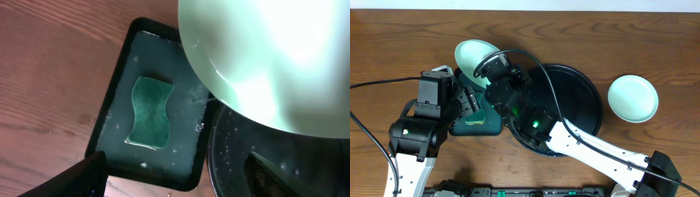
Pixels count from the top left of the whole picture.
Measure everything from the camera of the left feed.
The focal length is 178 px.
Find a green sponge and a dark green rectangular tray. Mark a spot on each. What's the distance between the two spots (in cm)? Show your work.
Green sponge: pixel (150, 111), depth ≈ 30.4 cm
Dark green rectangular tray: pixel (118, 93), depth ≈ 31.9 cm
Gap across the image ≈ 6.8 cm
Depth gap = 31.9 - 30.4 = 1.5 cm
Total distance = √(gap across the image² + depth gap²) = √(6.8² + 1.5²) = 7.0 cm
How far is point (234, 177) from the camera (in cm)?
34.2
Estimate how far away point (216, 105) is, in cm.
35.2
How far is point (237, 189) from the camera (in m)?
0.340
